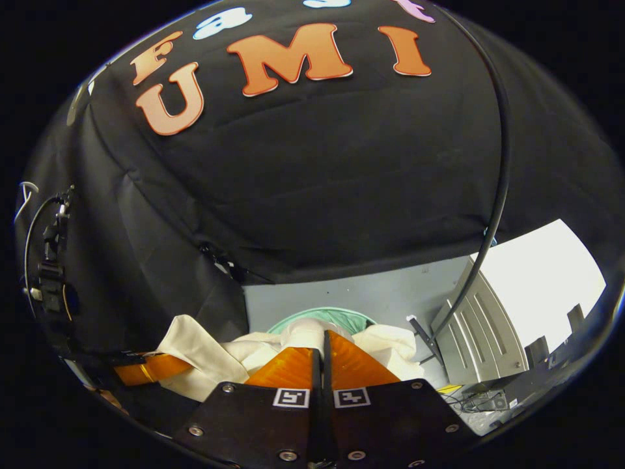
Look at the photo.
Query: Which is at a greater distance from the camera, the spot at <238, 232> or the spot at <323, 89>?
Result: spot at <238, 232>
Query: Give me the range from the camera to the spot at <362, 308>. Report lengths in centimetres.
Result: 102.5
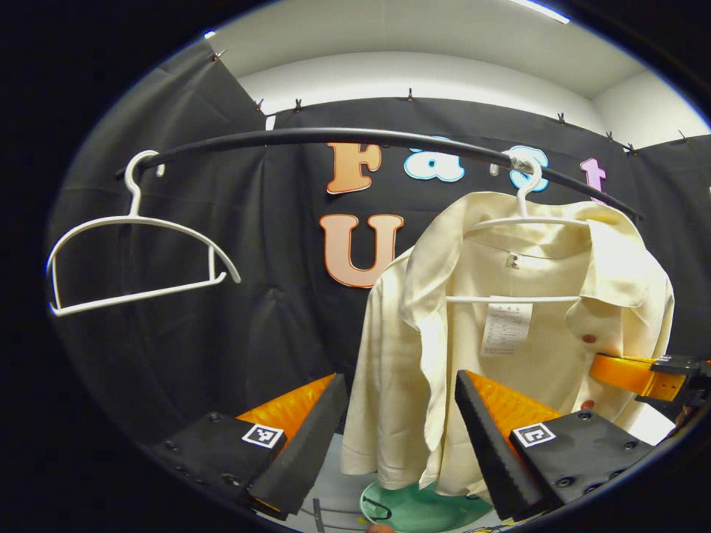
Query: Give me the range from the camera to the spot at <392, 369>. Report lengths in centimetres.
Result: 29.1
